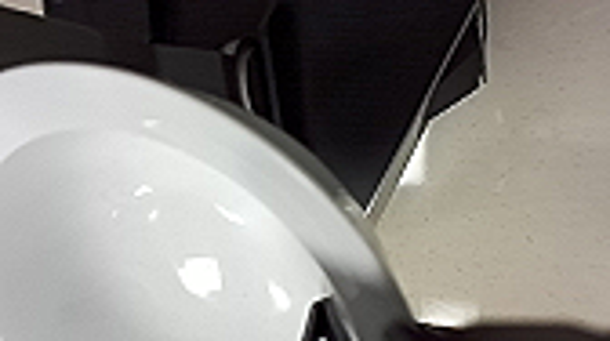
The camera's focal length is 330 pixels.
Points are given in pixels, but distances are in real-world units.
> How far is pixel (470, 259) located from pixel (597, 295)? Answer in a sentence.
I'd say 22.9 centimeters.
> How far is the white bowl at (132, 233) located from pixel (234, 190)? Answer in a sentence.
I'd say 5.7 centimeters.
> How far is pixel (194, 226) located from pixel (390, 157)? Answer in a sentence.
I'd say 26.3 centimeters.
> How far is pixel (234, 244) located from pixel (139, 143)? Answer in a sentence.
I'd say 5.8 centimeters.
> Along the viewing direction, how far away is the white bowl at (132, 233)? Tell me briefly.
Depth: 15.2 centimeters.
